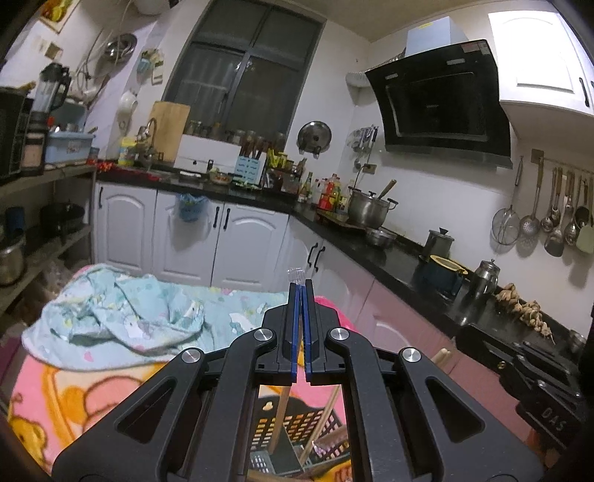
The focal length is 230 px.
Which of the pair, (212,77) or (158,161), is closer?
(158,161)

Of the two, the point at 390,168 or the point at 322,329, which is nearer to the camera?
the point at 322,329

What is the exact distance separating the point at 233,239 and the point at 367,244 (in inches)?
31.59

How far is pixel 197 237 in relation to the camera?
1.276 meters

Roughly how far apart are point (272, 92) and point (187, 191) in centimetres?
123.3

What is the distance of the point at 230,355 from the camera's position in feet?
0.217

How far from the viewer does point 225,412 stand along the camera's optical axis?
44mm

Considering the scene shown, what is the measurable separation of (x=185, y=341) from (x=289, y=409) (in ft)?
0.877

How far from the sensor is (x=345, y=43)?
1.652 m

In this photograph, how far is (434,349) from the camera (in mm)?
457

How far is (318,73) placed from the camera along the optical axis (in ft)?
5.578

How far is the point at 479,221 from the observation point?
82.8cm

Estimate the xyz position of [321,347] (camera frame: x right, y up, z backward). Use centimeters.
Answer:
(0.8, -3.8, -7.1)

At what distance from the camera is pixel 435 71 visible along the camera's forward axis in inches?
29.38

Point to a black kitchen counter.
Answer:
[401, 260]

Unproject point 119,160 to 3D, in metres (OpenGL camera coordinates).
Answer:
(-1.343, 0.575, -1.280)

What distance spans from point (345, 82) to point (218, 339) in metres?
2.260

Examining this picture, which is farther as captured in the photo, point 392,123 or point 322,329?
point 392,123
